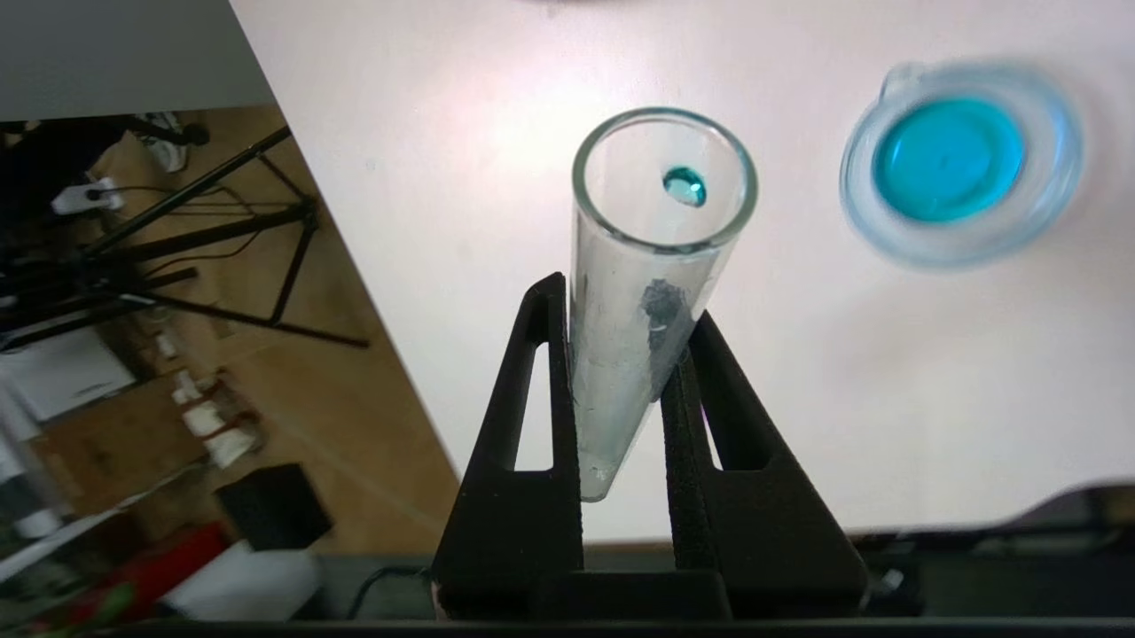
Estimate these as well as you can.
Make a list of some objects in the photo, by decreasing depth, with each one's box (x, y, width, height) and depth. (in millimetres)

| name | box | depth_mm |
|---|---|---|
| black box | [215, 463, 118, 87] | 2044 |
| white power strip | [51, 177, 73, 38] | 1992 |
| cardboard box | [29, 377, 177, 139] | 1963 |
| shoe | [137, 112, 50, 61] | 1791 |
| glass dish | [841, 62, 242, 205] | 282 |

